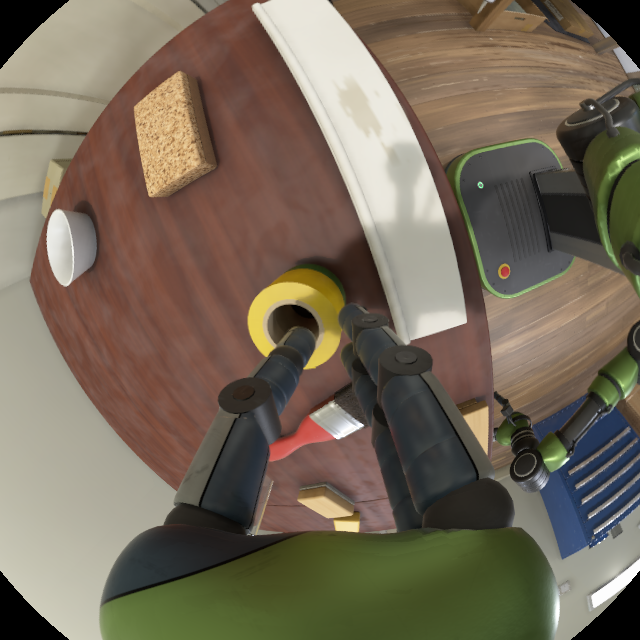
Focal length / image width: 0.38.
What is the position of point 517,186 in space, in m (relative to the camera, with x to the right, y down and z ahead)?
(0.582, -0.393, 0.478)

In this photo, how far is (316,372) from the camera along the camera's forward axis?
0.237 metres

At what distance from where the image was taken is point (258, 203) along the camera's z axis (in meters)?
0.179

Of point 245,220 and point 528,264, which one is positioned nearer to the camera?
point 245,220

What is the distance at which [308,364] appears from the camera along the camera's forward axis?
6.51 inches

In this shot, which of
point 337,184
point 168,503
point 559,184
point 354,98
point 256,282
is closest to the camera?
point 354,98

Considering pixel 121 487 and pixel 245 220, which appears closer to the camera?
pixel 245 220

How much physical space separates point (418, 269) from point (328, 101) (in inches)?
5.46

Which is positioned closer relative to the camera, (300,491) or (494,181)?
(300,491)

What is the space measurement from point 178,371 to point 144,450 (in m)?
0.376

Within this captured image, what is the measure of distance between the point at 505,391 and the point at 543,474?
101.8 cm

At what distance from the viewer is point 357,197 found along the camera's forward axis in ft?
0.483

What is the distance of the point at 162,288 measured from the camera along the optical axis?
226mm

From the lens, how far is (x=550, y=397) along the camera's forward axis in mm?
1017

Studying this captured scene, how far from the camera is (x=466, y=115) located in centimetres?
58.7

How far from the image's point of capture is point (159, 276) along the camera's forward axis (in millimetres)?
220

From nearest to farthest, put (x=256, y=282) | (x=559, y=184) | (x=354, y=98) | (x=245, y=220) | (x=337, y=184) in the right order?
1. (x=354, y=98)
2. (x=337, y=184)
3. (x=245, y=220)
4. (x=256, y=282)
5. (x=559, y=184)

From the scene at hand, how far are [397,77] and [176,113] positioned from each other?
0.969 metres

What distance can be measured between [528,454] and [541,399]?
1271mm

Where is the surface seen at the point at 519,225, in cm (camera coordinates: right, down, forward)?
(59.8, -28.3, 52.3)

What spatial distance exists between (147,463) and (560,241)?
4.384 ft

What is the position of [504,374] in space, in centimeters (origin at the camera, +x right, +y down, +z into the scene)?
(96.4, 28.5, 100.5)

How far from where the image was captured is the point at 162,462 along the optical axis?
0.425m
